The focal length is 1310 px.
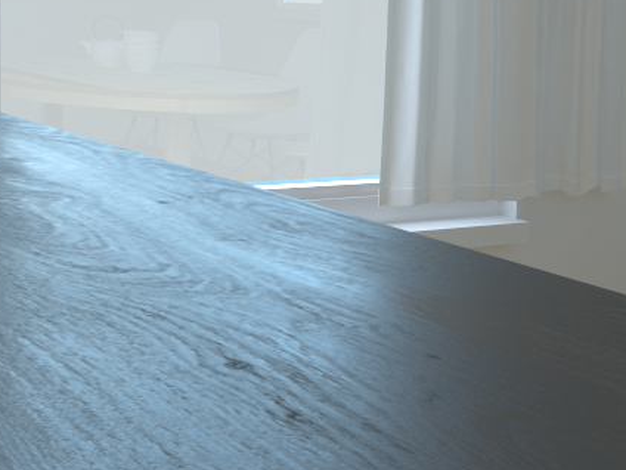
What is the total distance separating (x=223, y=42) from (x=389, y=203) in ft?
1.65

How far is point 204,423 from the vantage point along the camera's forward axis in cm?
38

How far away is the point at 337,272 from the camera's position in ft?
1.94

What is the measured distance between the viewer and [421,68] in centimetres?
282

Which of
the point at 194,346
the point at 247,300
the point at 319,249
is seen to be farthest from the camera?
the point at 319,249

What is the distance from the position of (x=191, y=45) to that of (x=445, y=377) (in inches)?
92.3

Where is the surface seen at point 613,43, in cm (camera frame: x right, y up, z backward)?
(70, 45, -313)

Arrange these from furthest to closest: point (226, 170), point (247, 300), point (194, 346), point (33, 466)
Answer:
point (226, 170) > point (247, 300) > point (194, 346) > point (33, 466)

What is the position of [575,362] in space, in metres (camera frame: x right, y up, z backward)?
(0.09, -0.04, -0.46)

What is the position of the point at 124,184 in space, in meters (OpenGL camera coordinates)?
(-0.12, 0.03, -0.82)

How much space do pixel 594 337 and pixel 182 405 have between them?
0.18 metres

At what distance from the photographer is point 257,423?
1.26ft

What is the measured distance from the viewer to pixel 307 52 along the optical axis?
2.88 meters

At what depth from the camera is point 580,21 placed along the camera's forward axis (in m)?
3.05

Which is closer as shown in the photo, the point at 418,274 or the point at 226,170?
the point at 418,274

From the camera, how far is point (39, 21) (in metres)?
2.53

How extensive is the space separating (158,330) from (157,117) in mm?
2261

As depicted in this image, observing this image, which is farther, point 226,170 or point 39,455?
point 226,170

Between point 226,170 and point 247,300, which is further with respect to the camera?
point 226,170

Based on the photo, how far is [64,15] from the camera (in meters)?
2.56

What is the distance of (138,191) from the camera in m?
0.80

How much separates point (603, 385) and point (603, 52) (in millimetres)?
2736

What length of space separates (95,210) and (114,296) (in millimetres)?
202
